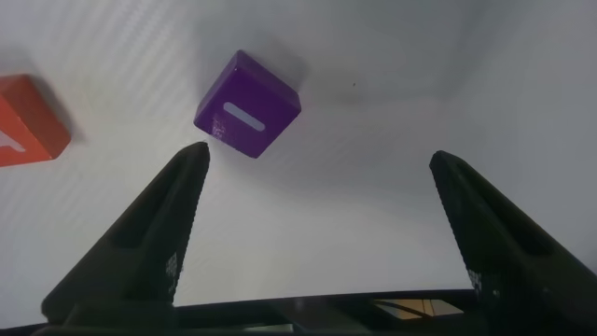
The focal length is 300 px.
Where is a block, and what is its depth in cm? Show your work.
Location: (249, 106)
Opposite edges: (224, 141), (273, 74)
Size in the image = √((273 - 224)² + (141 - 74)²) = 83 px
Real size ≈ 3.2 cm
Depth = focal length × real size / size in the image = 300 × 3.2 / 83 = 11.6 cm
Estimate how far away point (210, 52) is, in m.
0.110
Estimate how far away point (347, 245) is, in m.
0.198
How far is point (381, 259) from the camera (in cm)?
21.4
